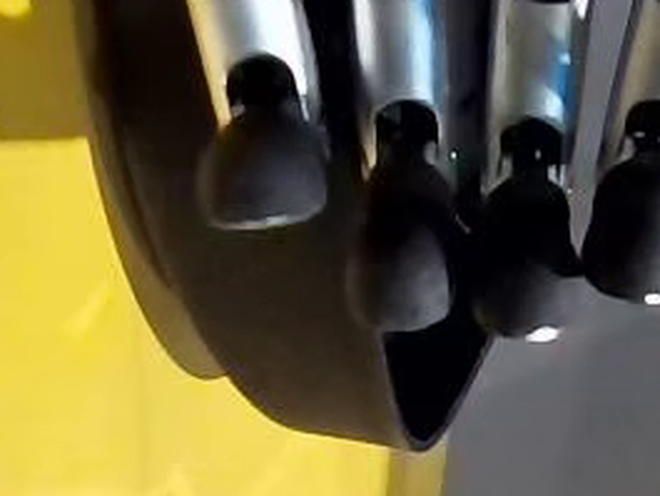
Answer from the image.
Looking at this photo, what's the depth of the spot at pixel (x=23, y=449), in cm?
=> 17.2 cm
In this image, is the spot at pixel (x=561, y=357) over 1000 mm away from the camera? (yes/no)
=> no
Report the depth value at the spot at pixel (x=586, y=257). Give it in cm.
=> 10.8 cm
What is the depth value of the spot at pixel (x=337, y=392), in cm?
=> 18.2 cm
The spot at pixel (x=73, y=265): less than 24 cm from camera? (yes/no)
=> yes
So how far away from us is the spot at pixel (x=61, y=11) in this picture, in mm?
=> 167 mm
